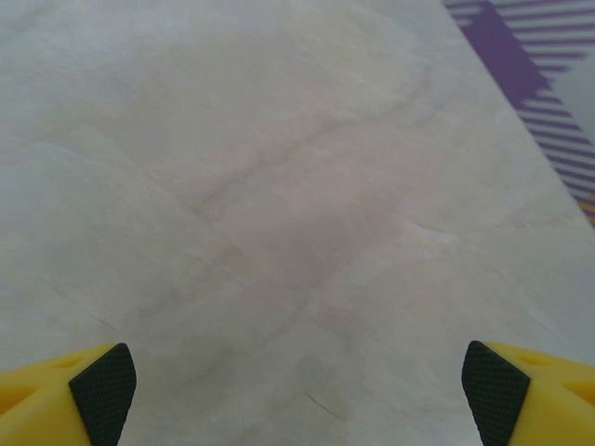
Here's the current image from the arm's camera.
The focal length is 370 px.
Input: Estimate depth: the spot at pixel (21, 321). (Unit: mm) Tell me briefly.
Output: Roughly 127 millimetres.
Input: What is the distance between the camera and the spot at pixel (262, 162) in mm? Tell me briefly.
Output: The camera is 175 millimetres from the spot at pixel (262, 162).
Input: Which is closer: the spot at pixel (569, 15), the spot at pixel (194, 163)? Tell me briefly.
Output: The spot at pixel (194, 163) is the nearer one.
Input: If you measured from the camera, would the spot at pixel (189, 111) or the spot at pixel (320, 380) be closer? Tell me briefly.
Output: the spot at pixel (320, 380)
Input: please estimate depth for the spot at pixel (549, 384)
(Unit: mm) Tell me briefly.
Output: Roughly 66 millimetres.
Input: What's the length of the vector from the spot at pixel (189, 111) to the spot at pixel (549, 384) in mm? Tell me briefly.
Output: They're about 168 millimetres apart.
